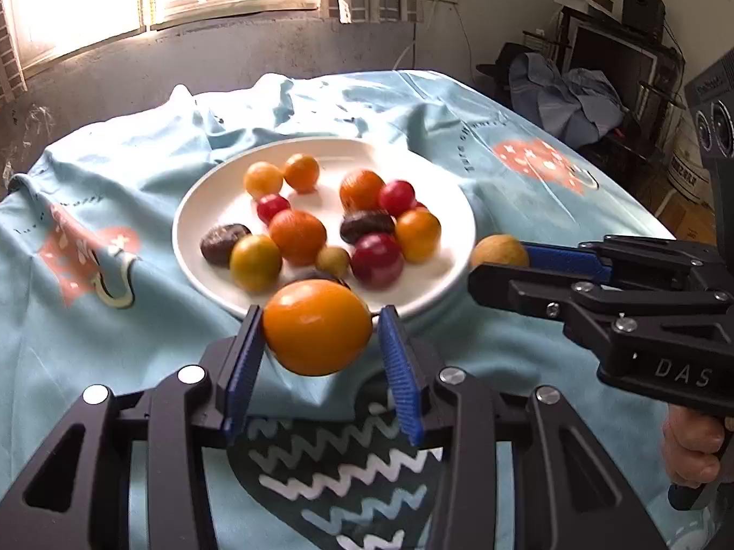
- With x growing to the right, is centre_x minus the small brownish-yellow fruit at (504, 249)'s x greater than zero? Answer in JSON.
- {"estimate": "no"}
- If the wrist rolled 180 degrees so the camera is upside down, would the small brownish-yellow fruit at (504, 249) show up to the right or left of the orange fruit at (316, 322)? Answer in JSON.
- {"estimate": "left"}
